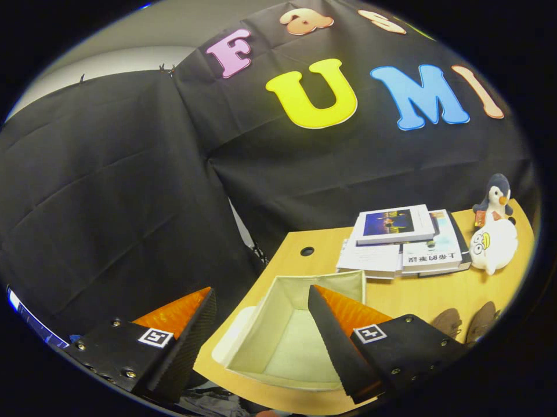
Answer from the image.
### Which is nearer to us in this shot, the counter at column 407, row 295 or the spot at pixel column 375, row 180?
The counter at column 407, row 295

### How far away from the viewer does the spot at pixel column 322, row 81 sit?
54.4 cm

### Camera distance of the spot at pixel column 151, row 247?
61.2 cm

